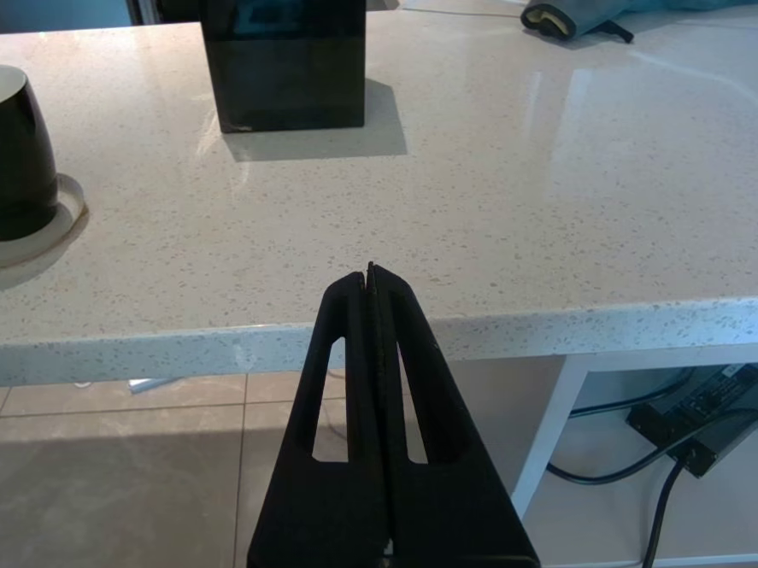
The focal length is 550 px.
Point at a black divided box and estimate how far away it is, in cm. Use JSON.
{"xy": [283, 43], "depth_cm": 41.2}
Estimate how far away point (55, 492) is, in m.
1.146
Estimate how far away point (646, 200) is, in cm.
36.2
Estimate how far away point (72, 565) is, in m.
1.042
